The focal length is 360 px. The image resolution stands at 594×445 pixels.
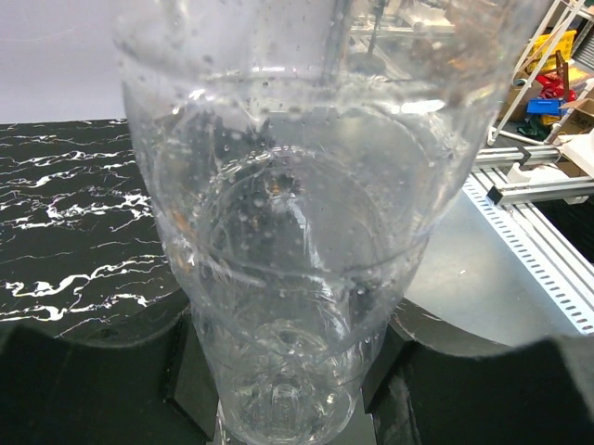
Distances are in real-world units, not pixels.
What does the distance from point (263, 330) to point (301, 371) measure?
17mm

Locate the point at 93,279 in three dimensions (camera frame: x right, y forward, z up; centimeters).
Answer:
(-27.5, 48.1, -7.2)

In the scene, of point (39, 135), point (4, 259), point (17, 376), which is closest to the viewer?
point (17, 376)

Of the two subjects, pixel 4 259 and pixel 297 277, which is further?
pixel 4 259

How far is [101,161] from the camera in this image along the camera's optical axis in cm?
64.2

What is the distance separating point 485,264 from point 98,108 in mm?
803

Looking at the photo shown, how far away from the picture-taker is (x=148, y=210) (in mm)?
577

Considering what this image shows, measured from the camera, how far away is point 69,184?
0.595 metres

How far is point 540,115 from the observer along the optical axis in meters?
2.526

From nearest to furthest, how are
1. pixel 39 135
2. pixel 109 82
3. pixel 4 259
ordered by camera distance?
pixel 4 259
pixel 39 135
pixel 109 82

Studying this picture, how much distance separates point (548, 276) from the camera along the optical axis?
1.910 ft

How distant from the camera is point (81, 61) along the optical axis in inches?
26.96

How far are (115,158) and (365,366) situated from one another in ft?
2.221

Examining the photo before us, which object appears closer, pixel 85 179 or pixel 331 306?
pixel 331 306

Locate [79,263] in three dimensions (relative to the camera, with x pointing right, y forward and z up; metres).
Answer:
(-0.302, 0.495, -0.052)

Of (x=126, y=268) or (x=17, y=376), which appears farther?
(x=126, y=268)

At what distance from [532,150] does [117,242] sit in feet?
2.776

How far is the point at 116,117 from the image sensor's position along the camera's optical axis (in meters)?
0.739

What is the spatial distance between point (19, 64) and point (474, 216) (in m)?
0.883

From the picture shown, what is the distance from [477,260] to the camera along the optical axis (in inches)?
23.11

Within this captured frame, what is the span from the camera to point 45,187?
58.2cm

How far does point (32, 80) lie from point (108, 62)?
14.3cm

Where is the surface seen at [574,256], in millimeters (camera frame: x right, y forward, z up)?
(479, 620, -53)
